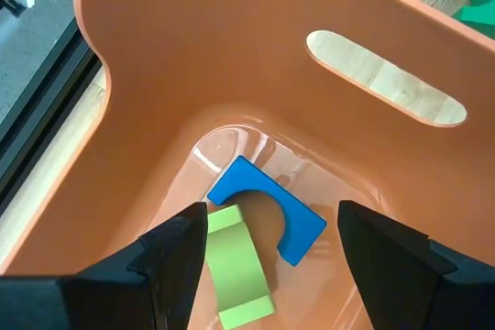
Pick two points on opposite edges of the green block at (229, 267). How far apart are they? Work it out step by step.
Physical size ≈ 2.6 cm
Edges: (211, 273), (257, 259)
Apparent size = sqrt((257 - 211)^2 + (273 - 259)^2) = 48 px
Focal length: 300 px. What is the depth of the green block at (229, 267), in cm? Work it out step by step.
Depth = focal length * physical size / apparent size = 300 * 2.6 / 48 = 16.2 cm
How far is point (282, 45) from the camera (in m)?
0.114
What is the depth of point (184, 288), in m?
0.081
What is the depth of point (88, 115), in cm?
19.5
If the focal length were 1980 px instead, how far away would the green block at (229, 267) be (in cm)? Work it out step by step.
Depth = focal length * physical size / apparent size = 1980 * 2.6 / 48 = 107.2 cm
